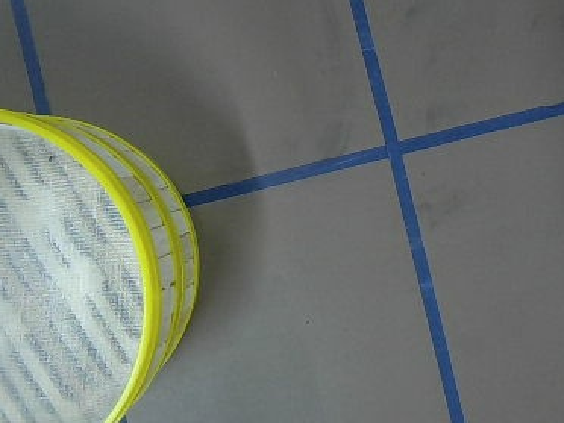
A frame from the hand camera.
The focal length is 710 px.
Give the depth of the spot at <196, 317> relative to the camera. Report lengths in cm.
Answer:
52.8
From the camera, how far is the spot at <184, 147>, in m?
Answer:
0.520
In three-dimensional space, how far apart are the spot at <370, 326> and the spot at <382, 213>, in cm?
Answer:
8.4
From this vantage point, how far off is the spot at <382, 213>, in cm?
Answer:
51.3
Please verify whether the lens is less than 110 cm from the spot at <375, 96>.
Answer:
yes
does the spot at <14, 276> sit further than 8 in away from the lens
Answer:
yes
